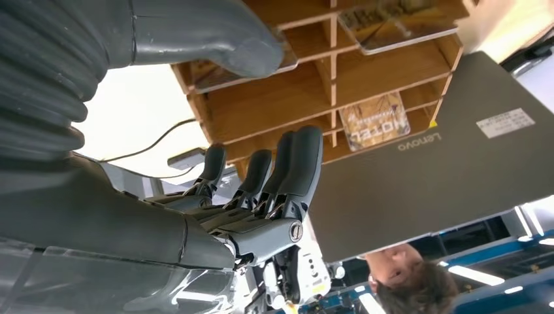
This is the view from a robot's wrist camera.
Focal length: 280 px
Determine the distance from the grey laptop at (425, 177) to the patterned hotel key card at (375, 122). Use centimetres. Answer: 17.5 centimetres
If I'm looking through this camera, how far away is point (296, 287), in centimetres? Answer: 195.4 centimetres
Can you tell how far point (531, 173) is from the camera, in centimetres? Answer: 34.0 centimetres
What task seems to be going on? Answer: The robot hand seems to be handling hotel cards at a wooden rack.
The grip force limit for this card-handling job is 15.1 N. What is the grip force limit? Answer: The grip force limit is 15.1 N.
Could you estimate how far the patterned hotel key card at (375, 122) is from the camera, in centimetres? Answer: 23.7 centimetres
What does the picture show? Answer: A dark robotic hand reaches near a wooden compartment rack holding cards, with a Lenovo laptop beside it and a person in the background.
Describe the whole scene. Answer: The view appears upside down, with a dark robotic hand on the left and a wooden rack of compartments holding cards near the top. A grey Lenovo laptop lid is on the right. Behind it are a dark-haired person and bright ceiling lights.
